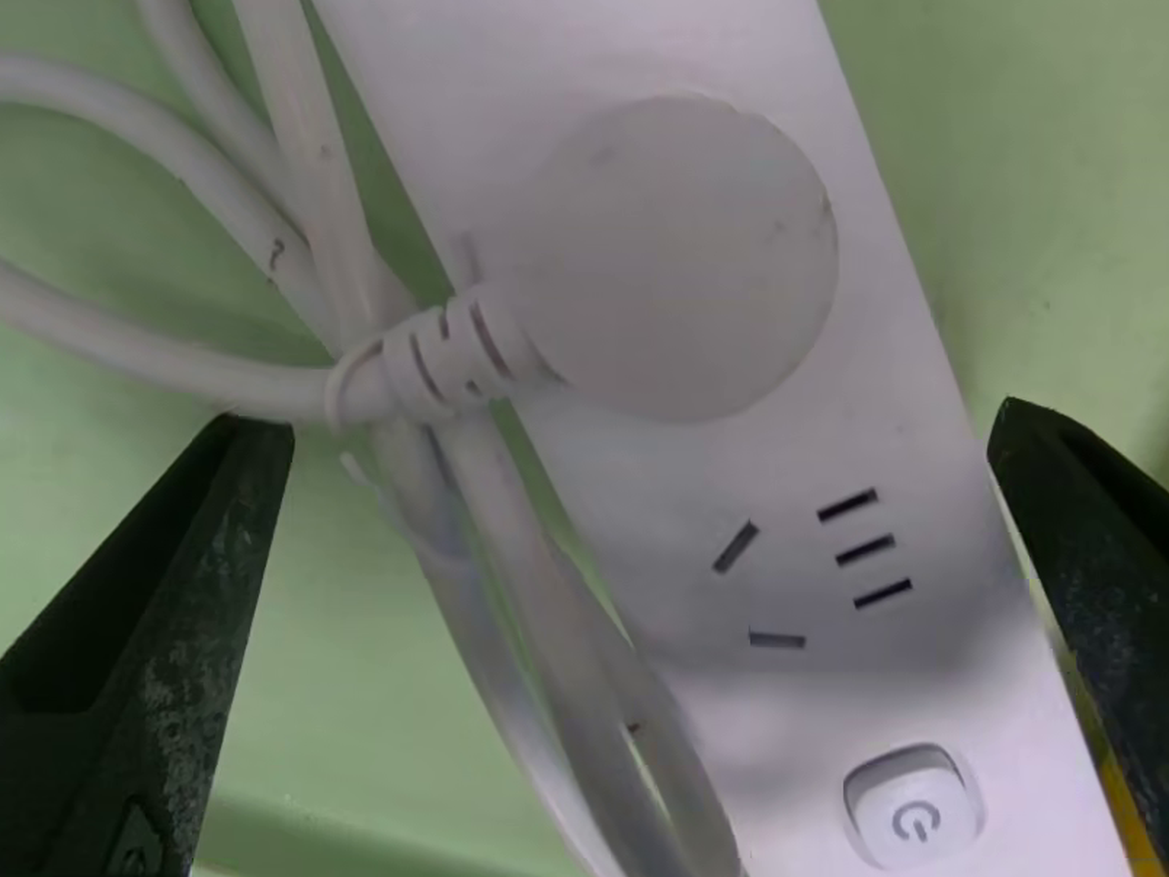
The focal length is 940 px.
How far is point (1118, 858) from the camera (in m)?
0.125
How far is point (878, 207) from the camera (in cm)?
10.2
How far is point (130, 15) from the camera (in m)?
0.128
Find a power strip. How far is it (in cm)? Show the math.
Location: (793, 533)
Edge pixels: (563, 496), (929, 314)
Apparent span = sqrt((929 - 563)**2 + (496 - 314)**2) = 409 px
True span ~ 4.7 cm
Distance from the camera = focal length * true span / apparent span = 940 * 4.7 / 409 = 10.8 cm
